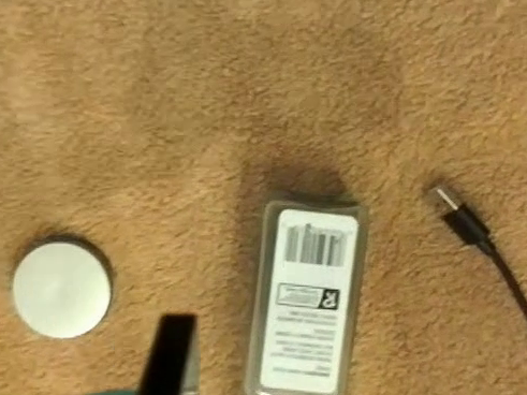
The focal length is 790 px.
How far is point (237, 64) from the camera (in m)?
0.335
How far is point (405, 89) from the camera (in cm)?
33.8
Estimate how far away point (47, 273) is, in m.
0.336
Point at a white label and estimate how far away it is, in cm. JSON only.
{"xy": [317, 235], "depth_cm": 30.4}
